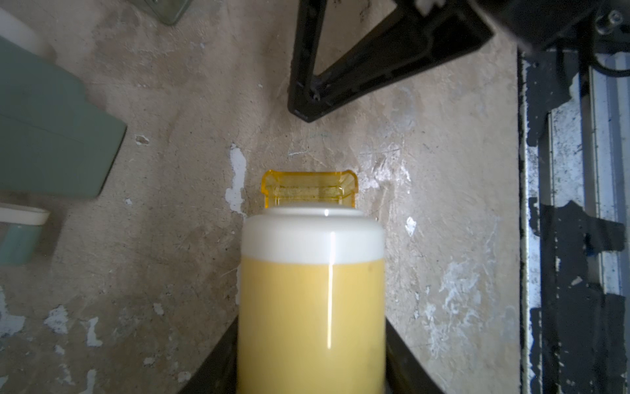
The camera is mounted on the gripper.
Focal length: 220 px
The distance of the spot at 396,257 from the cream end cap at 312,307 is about 4 in.
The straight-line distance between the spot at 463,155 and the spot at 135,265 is 9 in.
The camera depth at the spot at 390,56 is 4 in.
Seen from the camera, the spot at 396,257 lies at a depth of 6 in.
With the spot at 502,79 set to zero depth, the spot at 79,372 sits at -1 in.
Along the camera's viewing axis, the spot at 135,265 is 5 in out.
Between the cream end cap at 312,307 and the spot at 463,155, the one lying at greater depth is the spot at 463,155.
